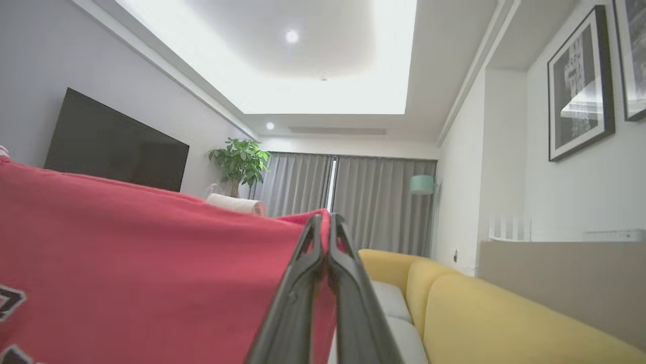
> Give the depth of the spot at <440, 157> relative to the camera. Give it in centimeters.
340.2
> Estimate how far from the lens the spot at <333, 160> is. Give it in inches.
158.5
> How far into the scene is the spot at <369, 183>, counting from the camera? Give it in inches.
150.1
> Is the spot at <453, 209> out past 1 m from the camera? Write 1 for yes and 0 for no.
1
